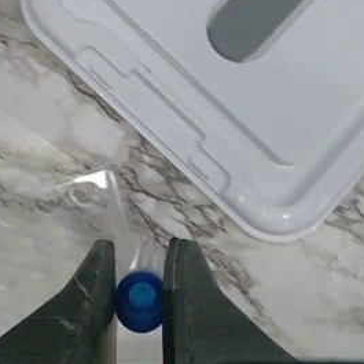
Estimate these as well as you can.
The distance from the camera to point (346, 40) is 34.2 cm.
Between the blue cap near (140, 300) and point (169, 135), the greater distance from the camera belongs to point (169, 135).
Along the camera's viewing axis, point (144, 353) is 33.0 cm out.
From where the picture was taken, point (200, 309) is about 9.7 cm away.
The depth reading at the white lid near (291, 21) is 33.7 cm.
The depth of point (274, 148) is 33.3 cm.
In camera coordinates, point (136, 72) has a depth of 32.4 cm.
